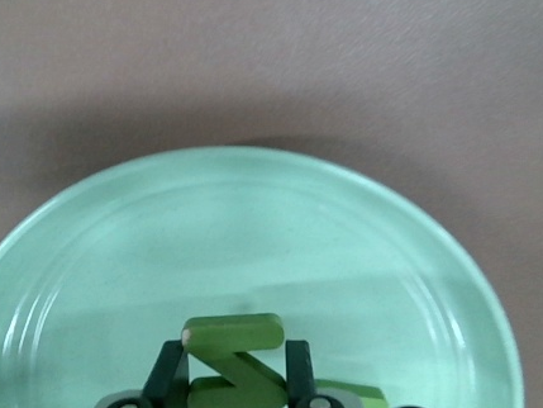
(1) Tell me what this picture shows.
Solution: A gripper holds a green Z- or N-shaped piece over a pale green plate on a brownish surface, with another green piece partly visible nearby.
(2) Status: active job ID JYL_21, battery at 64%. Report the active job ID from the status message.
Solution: The active job ID is JYL_21.
(3) From the camera, how far is the surface at (x=267, y=114)?
Solution: 168 mm
(4) What's the z-distance of the surface at (x=491, y=197) from the camera?
Solution: 175 mm
(5) How far off is the plate at (x=238, y=224) from whoever took this picture?
Solution: 173 mm
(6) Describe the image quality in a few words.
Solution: Dim, slightly soft and grainy
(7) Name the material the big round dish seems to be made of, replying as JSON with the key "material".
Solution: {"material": "glossy plastic or ceramic"}
